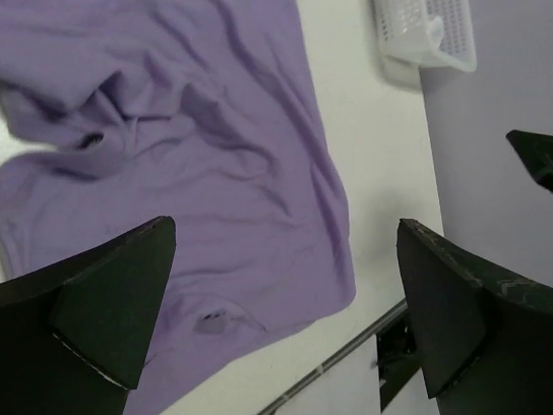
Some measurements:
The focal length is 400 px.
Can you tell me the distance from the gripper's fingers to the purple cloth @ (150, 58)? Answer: ~25.1 cm
